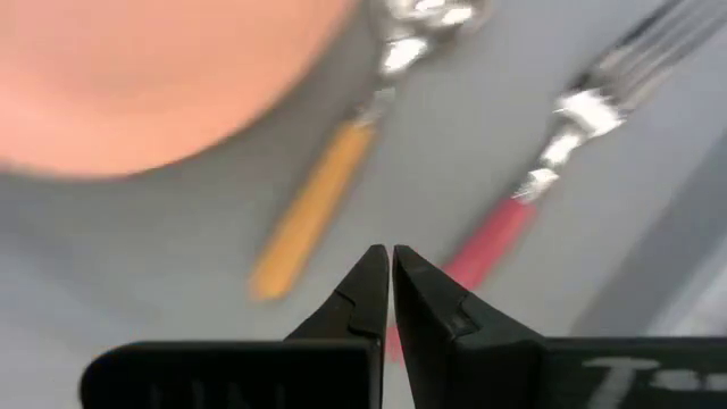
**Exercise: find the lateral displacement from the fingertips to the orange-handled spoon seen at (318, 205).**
3.2 cm to the left

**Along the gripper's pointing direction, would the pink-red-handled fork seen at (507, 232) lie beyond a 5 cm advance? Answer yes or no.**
Yes

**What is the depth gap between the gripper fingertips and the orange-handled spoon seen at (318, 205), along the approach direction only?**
7.1 cm

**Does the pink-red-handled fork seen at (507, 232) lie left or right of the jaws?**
Right

